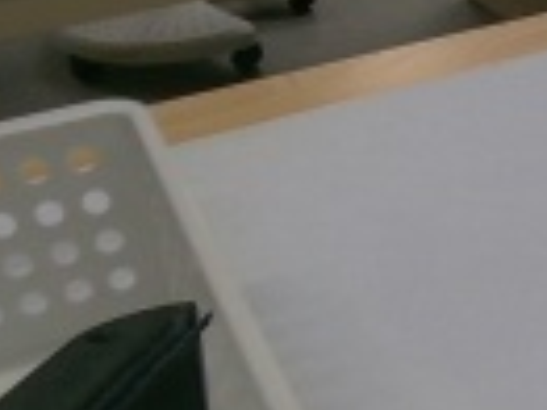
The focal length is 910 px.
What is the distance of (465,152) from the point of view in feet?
1.382

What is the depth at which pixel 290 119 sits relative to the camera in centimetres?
47.6

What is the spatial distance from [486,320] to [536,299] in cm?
2.2

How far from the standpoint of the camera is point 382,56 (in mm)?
580

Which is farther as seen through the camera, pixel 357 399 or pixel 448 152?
pixel 448 152

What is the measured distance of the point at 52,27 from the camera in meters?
1.477

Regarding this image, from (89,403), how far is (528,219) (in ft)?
1.019

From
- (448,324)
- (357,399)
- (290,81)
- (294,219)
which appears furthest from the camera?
(290,81)

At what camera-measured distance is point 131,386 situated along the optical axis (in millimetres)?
87

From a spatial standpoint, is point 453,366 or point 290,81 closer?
point 453,366

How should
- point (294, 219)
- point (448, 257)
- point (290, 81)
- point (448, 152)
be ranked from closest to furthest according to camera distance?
point (448, 257) < point (294, 219) < point (448, 152) < point (290, 81)

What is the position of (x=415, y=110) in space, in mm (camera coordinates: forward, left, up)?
(463, -72, 48)

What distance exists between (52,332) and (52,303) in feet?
0.038

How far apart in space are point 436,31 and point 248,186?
1.732 metres

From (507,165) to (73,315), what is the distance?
0.195 metres

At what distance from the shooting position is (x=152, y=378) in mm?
89

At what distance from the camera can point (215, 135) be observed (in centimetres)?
47.2

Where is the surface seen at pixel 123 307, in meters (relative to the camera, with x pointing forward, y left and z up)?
(0.342, 0.051, -0.037)

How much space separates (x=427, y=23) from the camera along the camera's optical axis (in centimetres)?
210.9

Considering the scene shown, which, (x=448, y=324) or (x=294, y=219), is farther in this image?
(x=294, y=219)

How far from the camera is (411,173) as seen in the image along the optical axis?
1.358 ft

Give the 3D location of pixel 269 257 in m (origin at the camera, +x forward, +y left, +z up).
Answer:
(0.376, 0.001, -0.021)

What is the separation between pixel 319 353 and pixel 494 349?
6.1 cm
